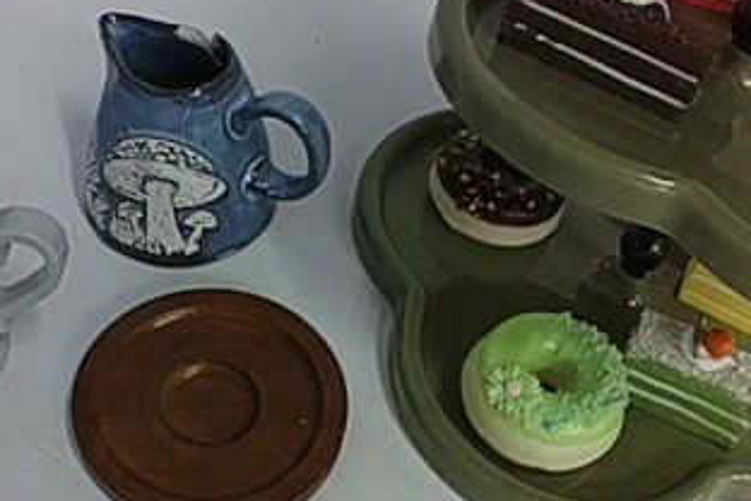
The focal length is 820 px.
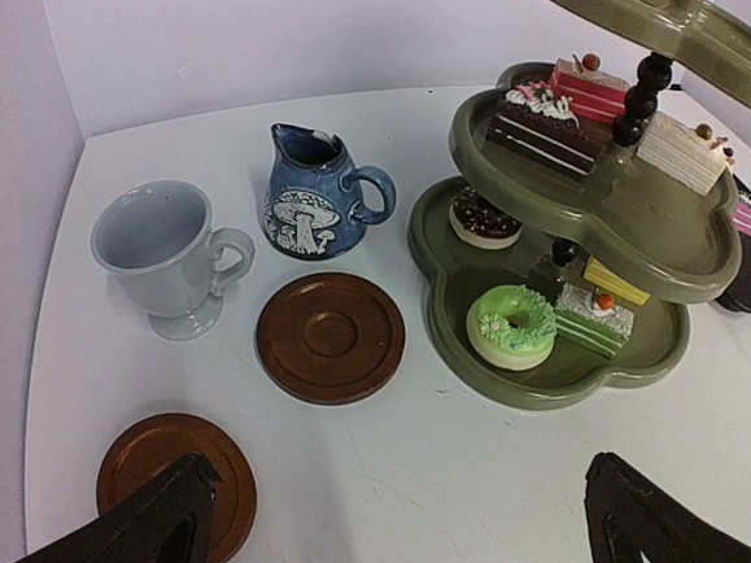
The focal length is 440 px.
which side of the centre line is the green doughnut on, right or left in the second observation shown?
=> right
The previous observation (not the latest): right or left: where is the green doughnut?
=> right
